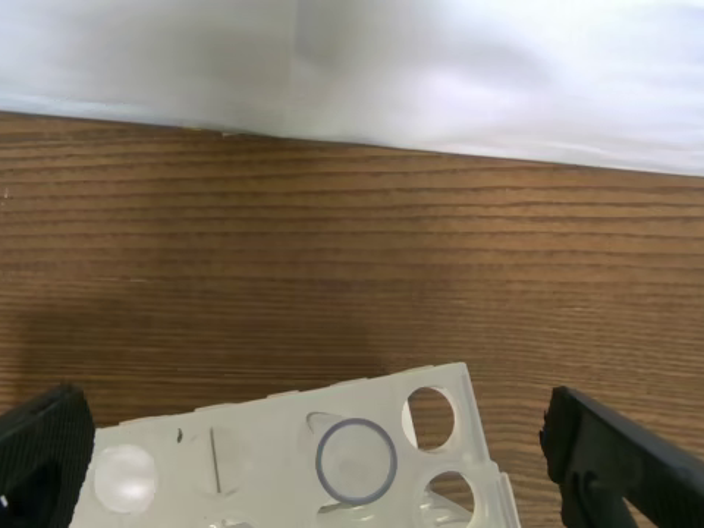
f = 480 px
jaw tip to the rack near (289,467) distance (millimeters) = 45
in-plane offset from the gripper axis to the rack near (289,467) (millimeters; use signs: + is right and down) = -8, 39
